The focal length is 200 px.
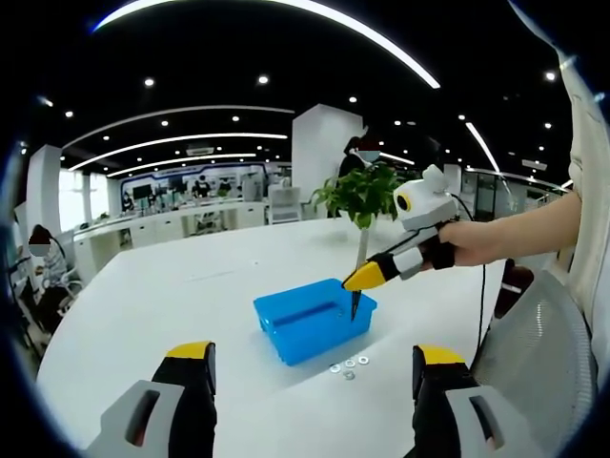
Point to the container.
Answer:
(315,323)

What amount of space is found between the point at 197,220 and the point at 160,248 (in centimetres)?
358.2

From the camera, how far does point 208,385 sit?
2.48 inches

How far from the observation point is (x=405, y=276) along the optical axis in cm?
22.6

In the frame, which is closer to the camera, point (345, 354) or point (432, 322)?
point (345, 354)

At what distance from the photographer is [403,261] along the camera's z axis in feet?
0.70

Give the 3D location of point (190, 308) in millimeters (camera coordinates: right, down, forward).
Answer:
(-266, 126, 353)

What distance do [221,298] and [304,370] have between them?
0.27 m

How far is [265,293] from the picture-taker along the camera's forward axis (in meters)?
0.44

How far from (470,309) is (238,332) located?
47.2 cm

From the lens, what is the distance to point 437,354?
3.27 inches

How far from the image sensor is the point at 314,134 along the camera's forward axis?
309.1 cm

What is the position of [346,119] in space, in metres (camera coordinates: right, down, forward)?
(0.558, -2.358, 3.096)

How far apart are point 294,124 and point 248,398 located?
4334 mm

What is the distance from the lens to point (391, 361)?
242mm

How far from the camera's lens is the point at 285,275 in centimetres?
53.0

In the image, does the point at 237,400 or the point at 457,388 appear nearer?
the point at 457,388

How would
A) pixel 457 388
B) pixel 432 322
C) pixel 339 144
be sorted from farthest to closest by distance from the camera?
pixel 339 144
pixel 432 322
pixel 457 388
